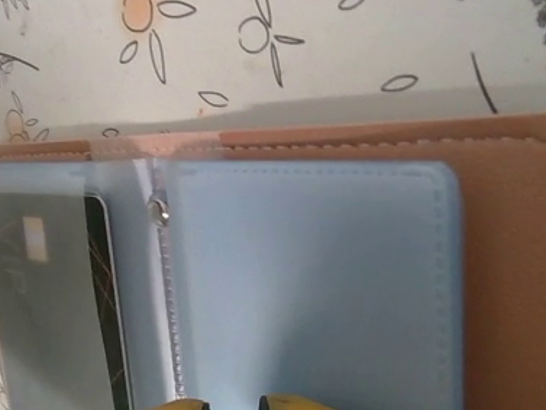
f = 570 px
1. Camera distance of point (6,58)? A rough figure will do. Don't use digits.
Fifteen centimetres
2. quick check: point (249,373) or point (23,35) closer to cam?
Point (249,373)
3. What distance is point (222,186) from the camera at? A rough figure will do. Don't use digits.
Ten centimetres
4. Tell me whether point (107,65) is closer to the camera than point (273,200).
Nope
